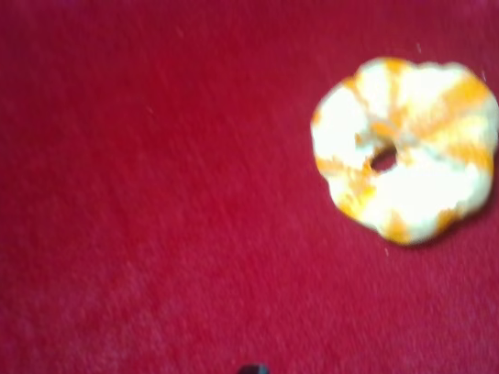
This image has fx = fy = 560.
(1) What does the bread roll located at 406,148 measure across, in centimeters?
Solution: Something like 10.4 centimeters.
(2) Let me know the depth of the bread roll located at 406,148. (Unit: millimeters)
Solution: Looks like 320 millimeters.
